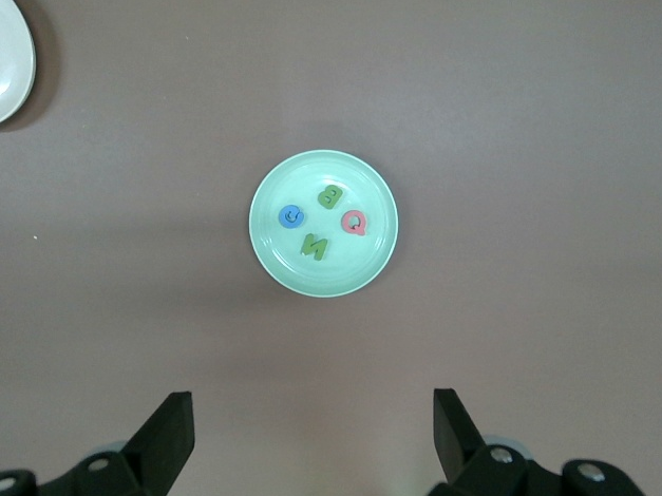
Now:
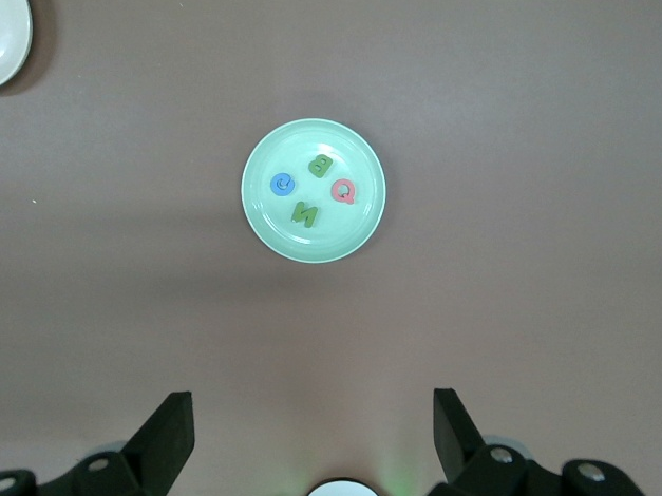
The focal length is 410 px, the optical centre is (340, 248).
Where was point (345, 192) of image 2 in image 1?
[356, 223]
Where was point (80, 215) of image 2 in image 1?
[83, 251]
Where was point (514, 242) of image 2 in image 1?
[530, 271]
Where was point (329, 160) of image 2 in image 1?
[339, 191]
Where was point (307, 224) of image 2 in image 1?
[317, 257]
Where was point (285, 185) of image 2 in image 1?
[294, 217]
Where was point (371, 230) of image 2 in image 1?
[383, 263]
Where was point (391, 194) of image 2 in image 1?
[403, 225]
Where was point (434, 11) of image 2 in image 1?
[444, 39]
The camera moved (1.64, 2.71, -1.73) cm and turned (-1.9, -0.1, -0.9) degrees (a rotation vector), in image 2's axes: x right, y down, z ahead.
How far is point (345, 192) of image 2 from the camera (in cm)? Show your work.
Match in image 1: (356, 223)
Lens distortion: small
With the camera's turn undone = (356, 223) rotated by (1.9, 0.1, 0.9) degrees = (357, 210)
Parallax in y = 210 − 192 = 18 px
Pixels from centre = 210 − 248 = -38 px
Depth = (focal length × move down − pixels from centre × move ahead) ÷ parallax = (410 × 2.71 − (-38) × (-1.73)) ÷ 18 = (1111.1 − 65.74) ÷ 18 = 1045.36 ÷ 18 = 58.1 cm
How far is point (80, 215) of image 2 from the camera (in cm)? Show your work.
Match in image 1: (83, 251)
Lens distortion: small
With the camera's turn undone = (83, 251) rotated by (1.9, 0.1, 0.9) degrees = (84, 233)
Parallax in y = 233 − 215 = 18 px
Pixels from centre = 233 − 248 = -15 px
Depth = (focal length × move down − pixels from centre × move ahead) ÷ parallax = (410 × 2.71 − (-15) × (-1.73)) ÷ 18 = (1111.1 − 25.95) ÷ 18 = 1085.15 ÷ 18 = 60.3 cm
